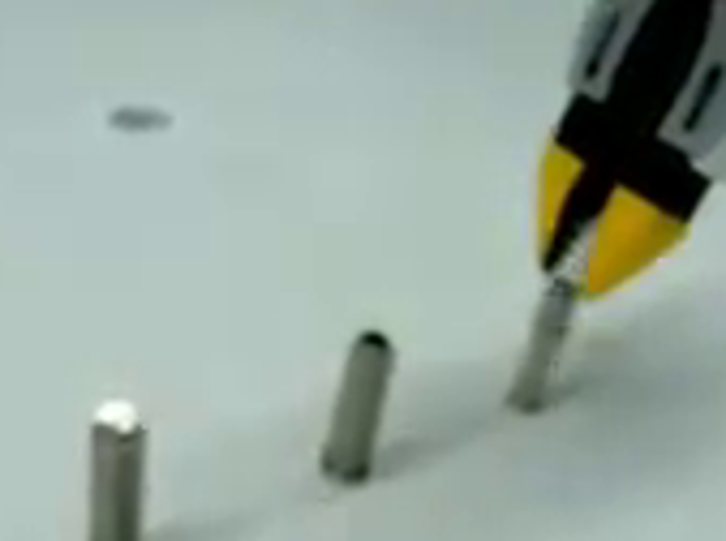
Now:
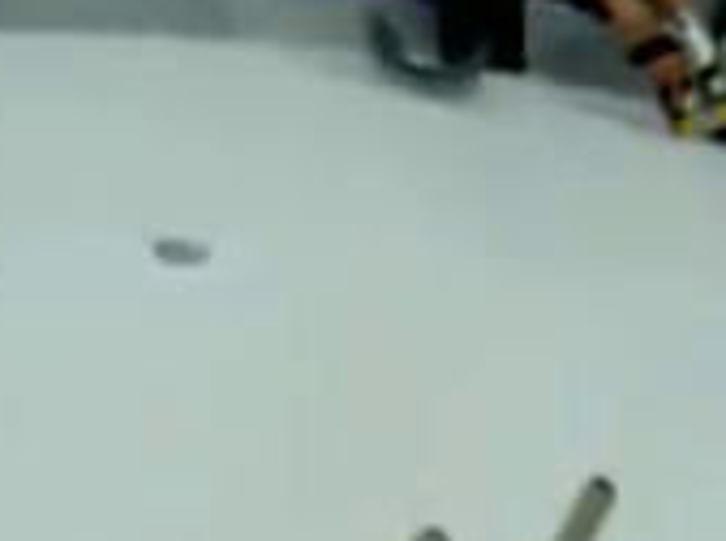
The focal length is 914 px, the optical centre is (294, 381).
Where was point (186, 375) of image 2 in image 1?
[138, 231]
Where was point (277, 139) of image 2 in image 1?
[239, 15]
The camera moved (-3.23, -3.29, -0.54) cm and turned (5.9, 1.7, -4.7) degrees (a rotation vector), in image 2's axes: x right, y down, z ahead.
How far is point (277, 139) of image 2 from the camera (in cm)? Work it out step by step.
In image 1: (239, 15)
Lens distortion: too large to triangulate
Estimated depth ≈ 81.2 cm
